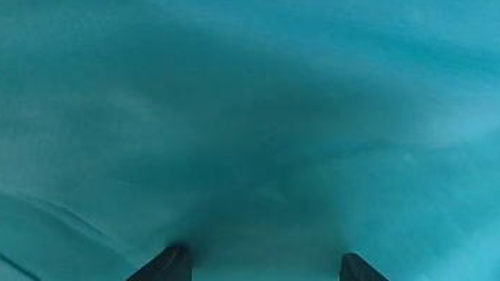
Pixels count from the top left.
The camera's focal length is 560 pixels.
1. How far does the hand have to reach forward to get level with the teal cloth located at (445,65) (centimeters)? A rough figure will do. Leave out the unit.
2
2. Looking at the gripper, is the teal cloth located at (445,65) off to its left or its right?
right
